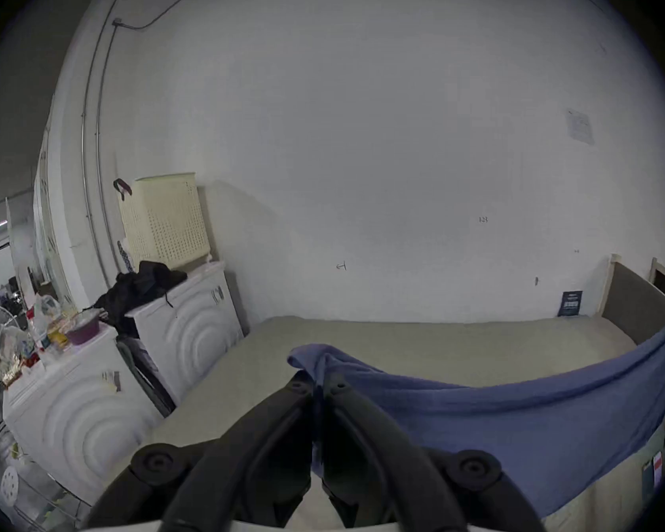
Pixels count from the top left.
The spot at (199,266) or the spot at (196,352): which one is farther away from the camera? The spot at (199,266), I'd say.
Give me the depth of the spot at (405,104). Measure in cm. Roughly 73.7 cm from the viewpoint.
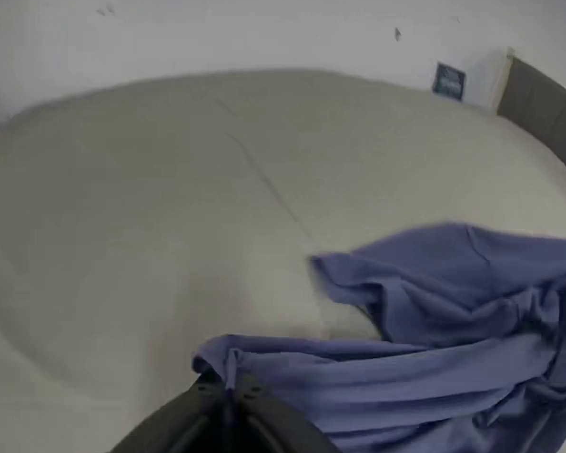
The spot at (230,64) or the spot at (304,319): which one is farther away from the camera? The spot at (230,64), I'd say.
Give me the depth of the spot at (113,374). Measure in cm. Roughly 15.1 cm from the viewpoint.
